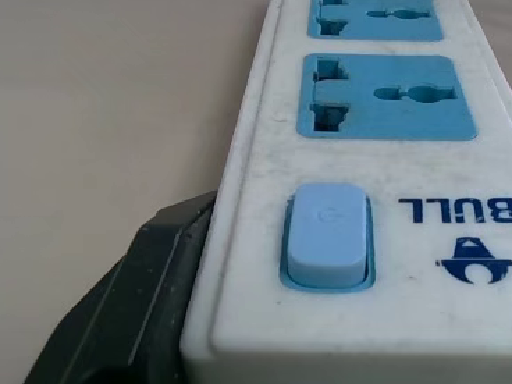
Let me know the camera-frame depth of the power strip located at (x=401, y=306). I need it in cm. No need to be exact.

~7 centimetres

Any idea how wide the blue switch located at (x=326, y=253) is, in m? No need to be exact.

~0.01 metres

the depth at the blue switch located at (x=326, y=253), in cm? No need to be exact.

~7 centimetres

